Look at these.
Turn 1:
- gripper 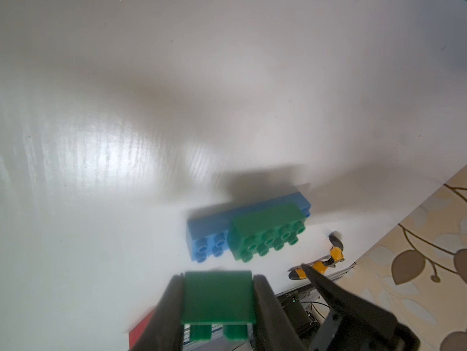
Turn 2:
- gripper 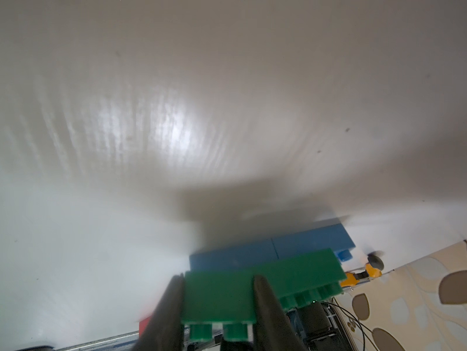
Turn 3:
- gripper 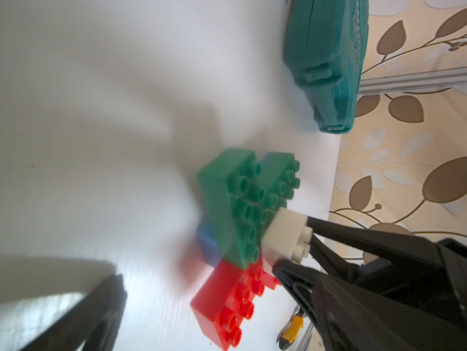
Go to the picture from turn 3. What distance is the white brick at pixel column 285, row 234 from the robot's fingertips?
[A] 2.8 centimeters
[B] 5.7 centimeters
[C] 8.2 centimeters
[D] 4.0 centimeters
B
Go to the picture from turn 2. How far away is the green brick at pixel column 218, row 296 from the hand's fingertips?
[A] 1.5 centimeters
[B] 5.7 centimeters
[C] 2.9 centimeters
A
